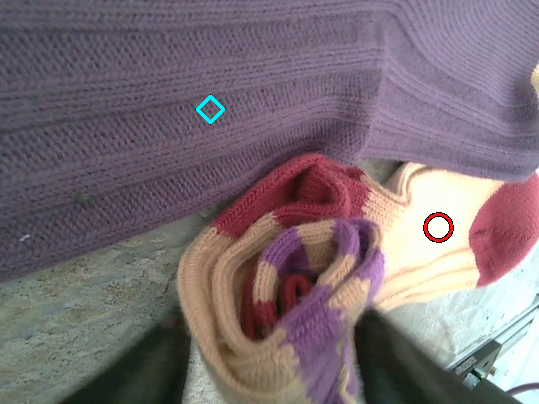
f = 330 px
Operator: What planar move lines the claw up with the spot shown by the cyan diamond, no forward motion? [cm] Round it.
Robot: Left by 1 cm / up by 6 cm
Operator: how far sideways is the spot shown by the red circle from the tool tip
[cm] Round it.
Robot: Right by 8 cm
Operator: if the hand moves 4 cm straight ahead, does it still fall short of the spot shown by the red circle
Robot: Yes
